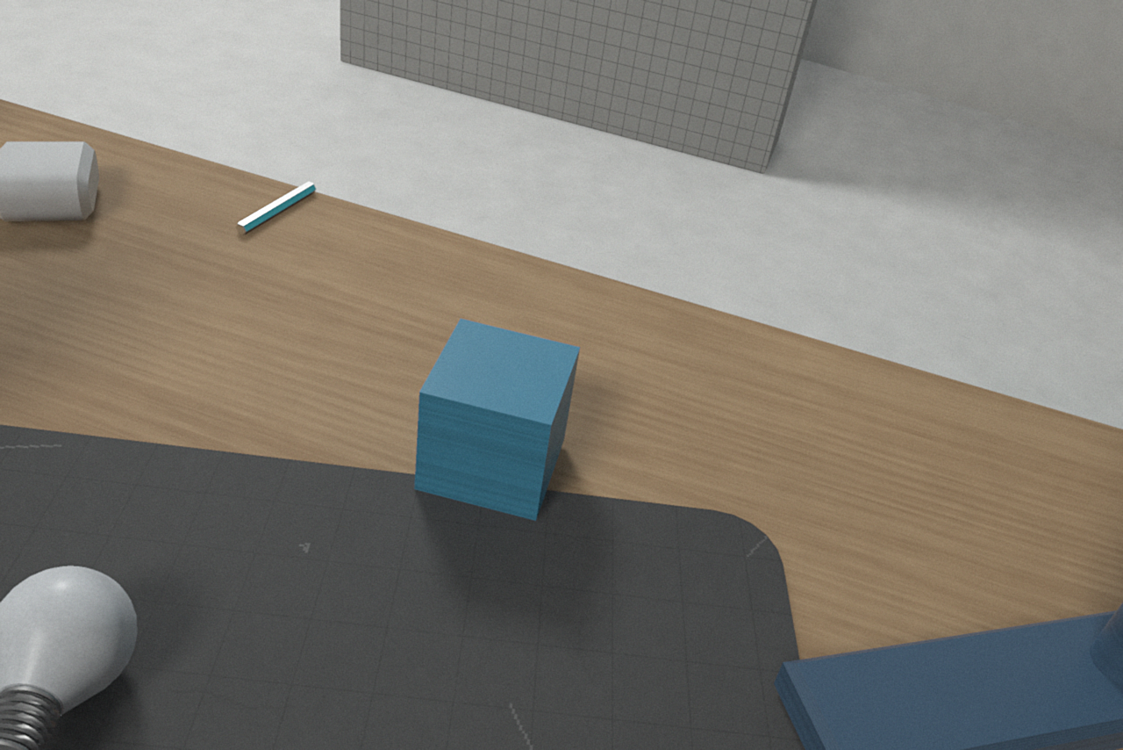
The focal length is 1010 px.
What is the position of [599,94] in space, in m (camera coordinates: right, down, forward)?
(0.072, -0.531, 1.919)

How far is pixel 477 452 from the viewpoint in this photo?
25.5 centimetres

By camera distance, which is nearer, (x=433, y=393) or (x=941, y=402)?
(x=433, y=393)

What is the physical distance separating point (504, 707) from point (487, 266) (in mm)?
179

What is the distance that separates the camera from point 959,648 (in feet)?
0.766

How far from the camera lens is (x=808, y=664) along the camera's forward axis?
224 millimetres

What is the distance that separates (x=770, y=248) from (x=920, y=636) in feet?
4.874

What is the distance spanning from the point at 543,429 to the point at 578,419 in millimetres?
57

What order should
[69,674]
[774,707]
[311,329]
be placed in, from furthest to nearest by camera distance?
[311,329]
[774,707]
[69,674]

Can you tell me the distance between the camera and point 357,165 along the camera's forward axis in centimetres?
173.1

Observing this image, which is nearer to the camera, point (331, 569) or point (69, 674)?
point (69, 674)

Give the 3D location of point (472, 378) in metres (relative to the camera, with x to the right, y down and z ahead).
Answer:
(-0.022, 0.001, 0.254)

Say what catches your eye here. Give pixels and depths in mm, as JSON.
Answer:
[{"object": "cube", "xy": [494, 418], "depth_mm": 247}]

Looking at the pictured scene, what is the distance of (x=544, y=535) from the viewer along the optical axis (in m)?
0.261

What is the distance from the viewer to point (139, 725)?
0.206 m

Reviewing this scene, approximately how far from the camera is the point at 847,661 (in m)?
0.226

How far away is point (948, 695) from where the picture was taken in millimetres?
223

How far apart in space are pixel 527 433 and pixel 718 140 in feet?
5.686
